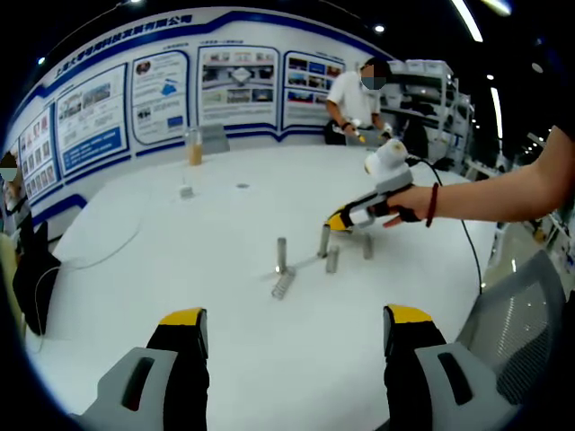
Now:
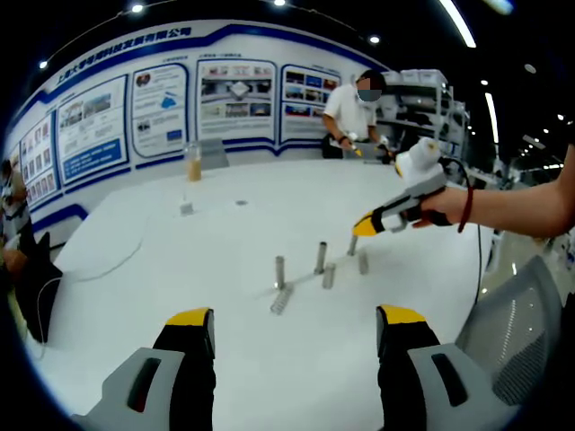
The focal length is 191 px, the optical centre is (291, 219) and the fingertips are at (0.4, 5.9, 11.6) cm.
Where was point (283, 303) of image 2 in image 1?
[284, 288]
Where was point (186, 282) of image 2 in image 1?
[184, 268]
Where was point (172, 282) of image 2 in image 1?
[169, 268]
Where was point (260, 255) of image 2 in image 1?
[261, 238]
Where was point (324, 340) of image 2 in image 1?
[327, 328]
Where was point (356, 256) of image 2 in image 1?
[360, 240]
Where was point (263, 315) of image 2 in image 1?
[264, 300]
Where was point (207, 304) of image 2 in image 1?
[201, 302]
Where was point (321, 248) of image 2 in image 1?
[324, 230]
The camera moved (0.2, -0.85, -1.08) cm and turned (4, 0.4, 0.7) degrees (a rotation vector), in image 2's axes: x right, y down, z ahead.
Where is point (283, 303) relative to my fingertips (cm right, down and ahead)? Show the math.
In image 1: (284, 288)
Lens distortion: small
Corrected for the turn = (284, 288) rotated by (-4, -0.4, -0.7) degrees = (283, 304)
Disparity in y = 304 − 303 = 1 px, too small to triangulate
Depth ≈ 25.2 cm
Right of the camera ≈ -1.2 cm
Down from the camera ≈ 11.9 cm
From the fingertips = (right, down, depth) − fingertips = (-1.2, 11.9, 25.2) − (0.4, 5.9, 11.6) = (-1.6, 6.0, 13.6) cm
Between the fingers? no
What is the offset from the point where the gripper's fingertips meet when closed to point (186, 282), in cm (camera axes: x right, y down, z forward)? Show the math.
In image 1: (184, 268)
Lens distortion: too large to triangulate
Depth ≈ 27.1 cm
Right of the camera ≈ -17.6 cm
Down from the camera ≈ 10.4 cm
From the fingertips = (right, down, depth) − fingertips = (-17.6, 10.4, 27.1) − (0.4, 5.9, 11.6) = (-18.0, 4.5, 15.5) cm
Between the fingers? no
